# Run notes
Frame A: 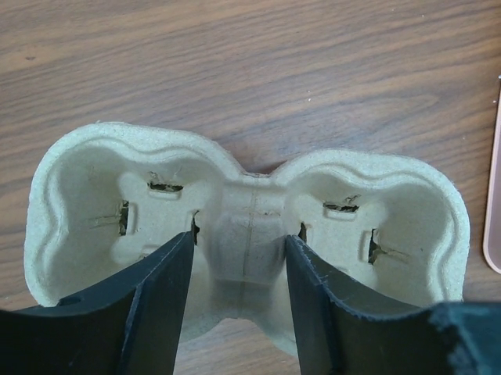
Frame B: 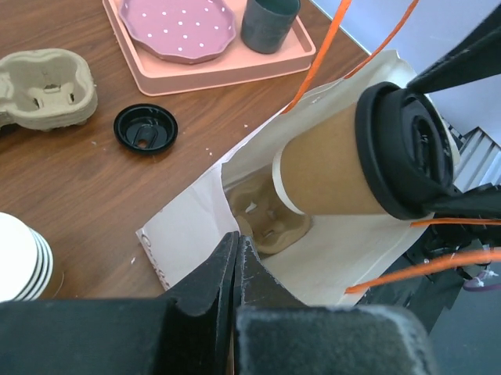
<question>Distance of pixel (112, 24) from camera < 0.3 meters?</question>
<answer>no</answer>
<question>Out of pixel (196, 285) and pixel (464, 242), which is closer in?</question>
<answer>pixel (196, 285)</answer>
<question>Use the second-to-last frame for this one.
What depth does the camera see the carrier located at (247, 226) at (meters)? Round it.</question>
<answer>0.14 meters</answer>
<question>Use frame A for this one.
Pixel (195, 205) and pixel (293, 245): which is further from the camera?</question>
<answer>pixel (195, 205)</answer>
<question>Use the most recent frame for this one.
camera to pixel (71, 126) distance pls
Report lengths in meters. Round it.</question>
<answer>0.44 meters</answer>
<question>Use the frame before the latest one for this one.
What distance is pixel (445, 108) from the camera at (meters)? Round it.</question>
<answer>0.22 meters</answer>
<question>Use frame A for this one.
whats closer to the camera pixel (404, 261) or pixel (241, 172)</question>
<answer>pixel (241, 172)</answer>
